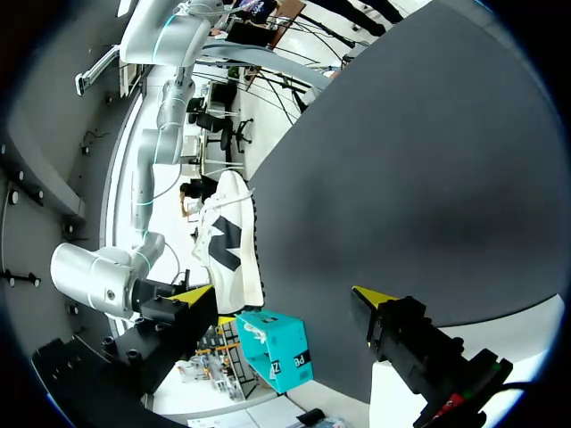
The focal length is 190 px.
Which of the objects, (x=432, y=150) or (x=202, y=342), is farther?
(x=202, y=342)

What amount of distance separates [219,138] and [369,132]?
13.413ft

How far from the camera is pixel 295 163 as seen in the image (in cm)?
62.6

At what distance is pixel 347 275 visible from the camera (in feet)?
1.48

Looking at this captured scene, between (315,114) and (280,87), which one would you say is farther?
(280,87)

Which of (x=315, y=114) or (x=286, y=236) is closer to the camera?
(x=315, y=114)

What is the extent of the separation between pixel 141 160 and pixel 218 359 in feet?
11.35

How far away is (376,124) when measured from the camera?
0.35 meters

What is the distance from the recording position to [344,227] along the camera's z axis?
0.46 meters

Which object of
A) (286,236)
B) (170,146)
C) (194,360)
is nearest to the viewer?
(170,146)

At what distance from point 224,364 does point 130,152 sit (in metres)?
4.52

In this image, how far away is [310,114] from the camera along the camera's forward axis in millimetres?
540

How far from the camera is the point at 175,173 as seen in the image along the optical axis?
3271mm

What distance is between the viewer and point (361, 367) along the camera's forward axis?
37.5 cm

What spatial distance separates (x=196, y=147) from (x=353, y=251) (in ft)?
13.40

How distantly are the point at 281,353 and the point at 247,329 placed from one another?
0.34 meters

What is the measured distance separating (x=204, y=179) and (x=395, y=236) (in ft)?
8.22

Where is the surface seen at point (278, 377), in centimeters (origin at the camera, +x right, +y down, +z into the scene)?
(-1.7, 56.2, 49.1)

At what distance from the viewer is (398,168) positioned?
1.057 ft

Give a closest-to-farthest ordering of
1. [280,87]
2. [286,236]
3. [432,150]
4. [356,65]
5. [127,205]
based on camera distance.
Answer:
[432,150] → [356,65] → [286,236] → [280,87] → [127,205]

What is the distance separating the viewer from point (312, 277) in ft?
1.87

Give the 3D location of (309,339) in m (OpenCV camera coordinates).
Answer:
(0.093, 0.441, 0.584)

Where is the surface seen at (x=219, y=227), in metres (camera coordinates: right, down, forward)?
(-0.113, 0.016, 0.317)
